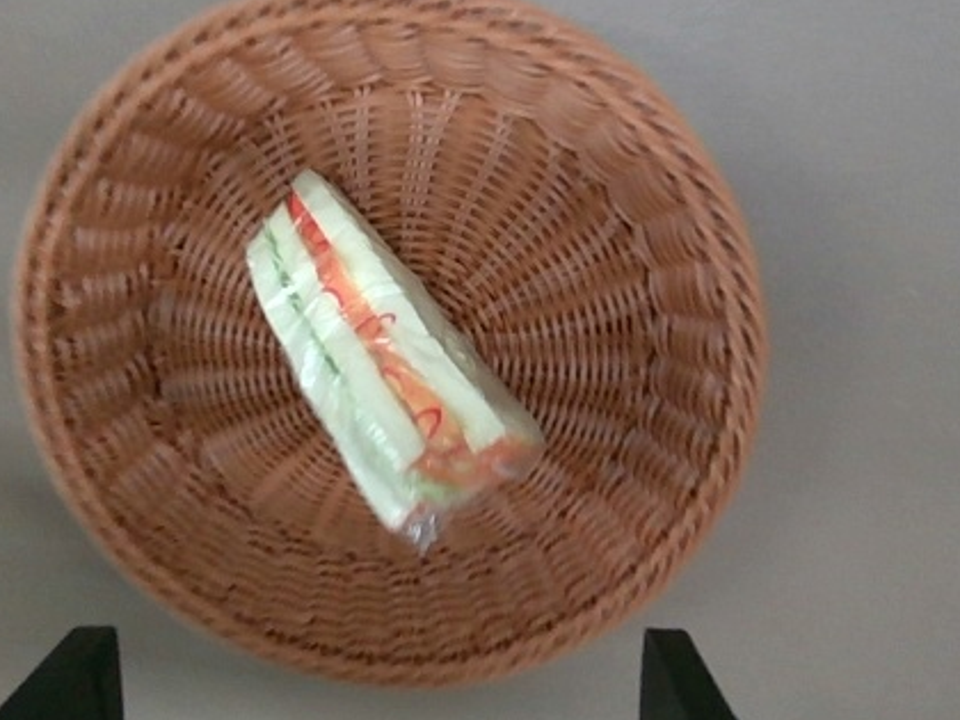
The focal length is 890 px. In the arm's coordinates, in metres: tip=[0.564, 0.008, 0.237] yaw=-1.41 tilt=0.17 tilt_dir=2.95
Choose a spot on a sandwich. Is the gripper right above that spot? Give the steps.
Sandwich: pixel (387, 364)
Where the gripper would land: (438, 386)
Offset right in the picture ≈ -0.019 m
Offset up in the picture ≈ 0.003 m
Picture right, in the arm's axes = (cos(yaw), sin(yaw)) = (cos(-1.41), sin(-1.41)) = (0.160, -0.987)
Picture up, in the arm's axes = (-sin(yaw), cos(yaw)) = (0.987, 0.160)
Move = offset right × picture right + offset up × picture up = -0.019 × (0.160, -0.987) + 0.003 × (0.987, 0.160) = (0.000, 0.019) m
Goal = tip + move = (0.564, 0.008) + (0.000, 0.019) = (0.564, 0.027) m
Distance to move = √(0.000² + 0.019²) = 0.019 m
Lined up (within 0.02 m)? 0.019 < 0.02, so yes
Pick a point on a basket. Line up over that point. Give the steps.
Basket: pixel (177, 549)
Where the gripper would land: (438, 386)
Offset right in the picture ≈ -0.123 m
Offset up in the picture ≈ -0.105 m
Picture right, in the arm's axes = (cos(yaw), sin(yaw)) = (cos(-1.41), sin(-1.41)) = (0.160, -0.987)
Picture up, in the arm's axes = (-sin(yaw), cos(yaw)) = (0.987, 0.160)
Move = offset right × picture right + offset up × picture up = -0.123 × (0.160, -0.987) + (-0.105) × (0.987, 0.160) = (-0.123, 0.105) m
Goal = tip + move = (0.564, 0.008) + (-0.123, 0.105) = (0.441, 0.113) m
Distance to move = √((-0.123)² + 0.105²) = 0.162 m
Lined up before moving (within 0.02 m)? 0.162 ≥ 0.02, so no
